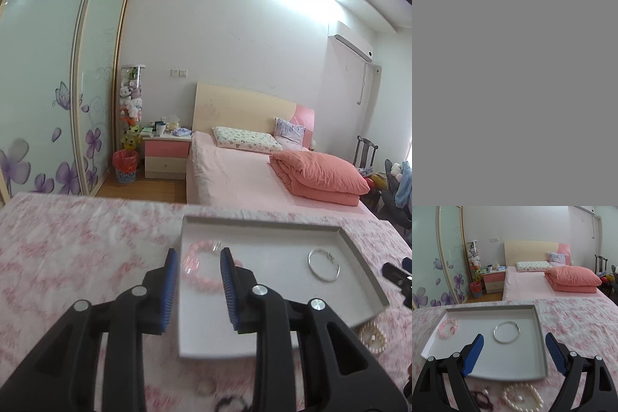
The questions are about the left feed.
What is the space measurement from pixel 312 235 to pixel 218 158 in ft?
4.002

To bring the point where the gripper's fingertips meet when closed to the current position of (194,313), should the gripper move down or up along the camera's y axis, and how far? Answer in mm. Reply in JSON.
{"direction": "down", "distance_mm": 90}

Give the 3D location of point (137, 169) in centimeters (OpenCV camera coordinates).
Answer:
(-73.9, -40.6, 202.3)

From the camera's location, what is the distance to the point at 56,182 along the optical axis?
3.247ft

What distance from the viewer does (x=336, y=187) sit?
3.589 feet

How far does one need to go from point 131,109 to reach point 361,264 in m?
2.046

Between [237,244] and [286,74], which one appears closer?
[237,244]

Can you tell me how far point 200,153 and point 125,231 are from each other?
1311 millimetres

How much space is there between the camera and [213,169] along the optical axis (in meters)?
1.293

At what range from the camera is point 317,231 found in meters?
0.340

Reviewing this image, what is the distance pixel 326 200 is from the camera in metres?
1.157

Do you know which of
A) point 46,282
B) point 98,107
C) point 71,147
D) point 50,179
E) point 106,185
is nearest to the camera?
point 46,282

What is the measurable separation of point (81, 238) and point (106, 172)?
185.7 cm

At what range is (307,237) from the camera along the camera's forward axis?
1.107ft

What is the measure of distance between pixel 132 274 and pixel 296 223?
0.930 feet

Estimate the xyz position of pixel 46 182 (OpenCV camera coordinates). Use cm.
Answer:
(-95.3, -14.0, 87.5)

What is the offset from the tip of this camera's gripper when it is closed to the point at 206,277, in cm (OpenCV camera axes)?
(0.6, 5.9, 11.7)

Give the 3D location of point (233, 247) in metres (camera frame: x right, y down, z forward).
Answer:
(0.043, 0.065, 0.302)

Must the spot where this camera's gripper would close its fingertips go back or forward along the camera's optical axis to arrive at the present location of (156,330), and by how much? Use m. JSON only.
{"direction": "back", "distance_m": 0.068}

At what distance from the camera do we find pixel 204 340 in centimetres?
17.5

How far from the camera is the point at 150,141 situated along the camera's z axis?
175.4 cm

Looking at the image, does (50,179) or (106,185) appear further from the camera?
(106,185)

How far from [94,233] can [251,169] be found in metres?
1.285

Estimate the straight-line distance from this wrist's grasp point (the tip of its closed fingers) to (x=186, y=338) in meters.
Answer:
0.117

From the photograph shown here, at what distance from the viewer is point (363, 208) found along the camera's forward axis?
1.207m

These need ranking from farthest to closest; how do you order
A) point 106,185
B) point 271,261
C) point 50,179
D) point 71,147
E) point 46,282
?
1. point 106,185
2. point 71,147
3. point 50,179
4. point 271,261
5. point 46,282

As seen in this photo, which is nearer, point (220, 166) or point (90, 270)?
point (90, 270)
